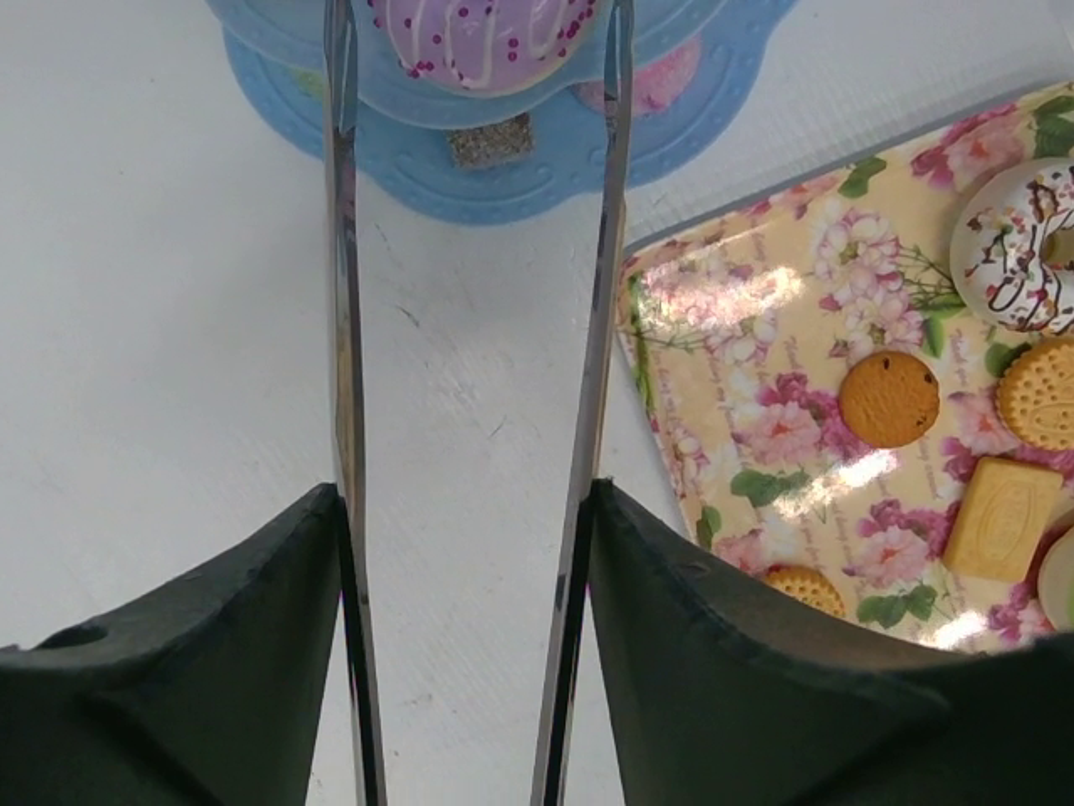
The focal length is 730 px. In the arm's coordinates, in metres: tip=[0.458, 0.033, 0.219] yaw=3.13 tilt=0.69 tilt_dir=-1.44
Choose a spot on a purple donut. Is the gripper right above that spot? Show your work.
Purple donut: at (482, 46)
Spot straight below the gripper: (518, 362)
Offset right in the picture ≈ -0.004 m
Offset up in the picture ≈ 0.104 m
Picture right, in the arm's axes = (cos(yaw), sin(yaw)) = (cos(3.13), sin(3.13)) = (-1.000, 0.012)
Picture up, in the arm's axes = (-sin(yaw), cos(yaw)) = (-0.012, -1.000)
Move = offset right * picture right + offset up * picture up = -0.004 * (-1.000, 0.012) + 0.104 * (-0.012, -1.000) = (0.003, -0.104) m
Target = tip + move = (0.458, 0.033) + (0.003, -0.104) = (0.461, -0.071) m
Distance to move = sqrt(0.003^2 + (-0.104)^2) = 0.104 m
Lined up (within 0.02 m)? 0.104 >= 0.02, so no
